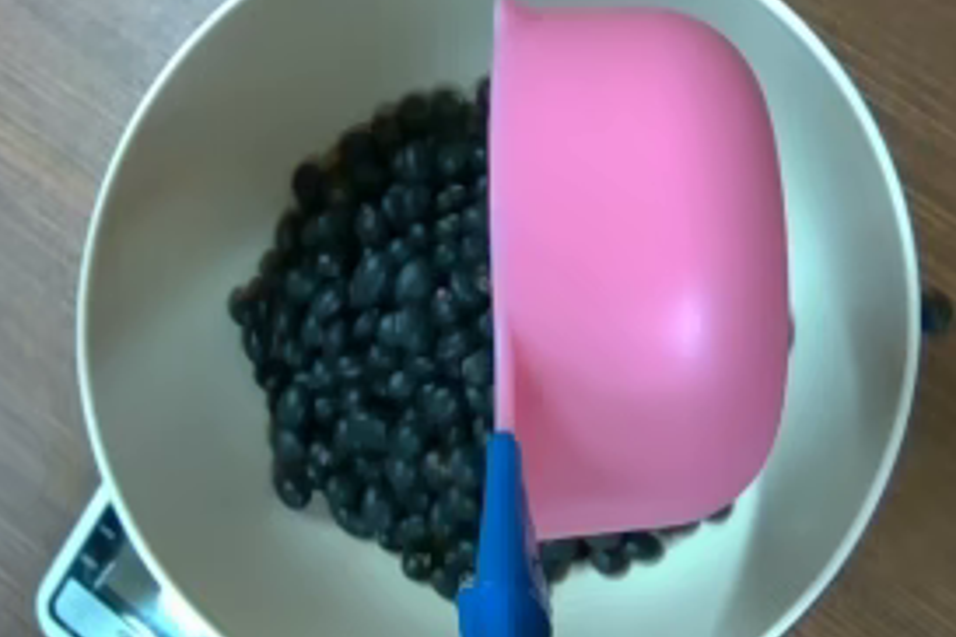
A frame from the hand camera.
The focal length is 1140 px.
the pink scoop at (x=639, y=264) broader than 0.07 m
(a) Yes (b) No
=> (b) No
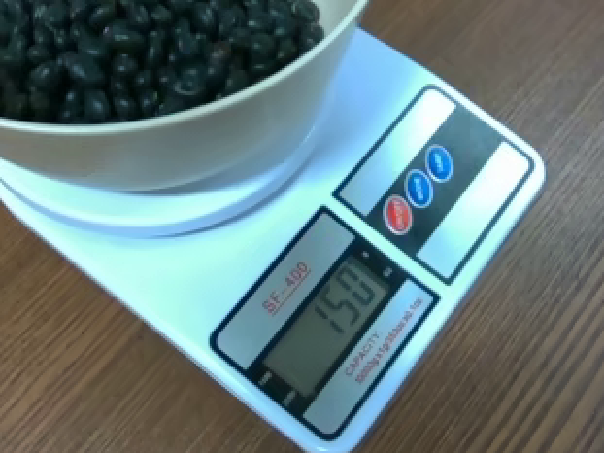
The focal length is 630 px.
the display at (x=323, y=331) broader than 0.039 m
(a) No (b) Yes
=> (a) No
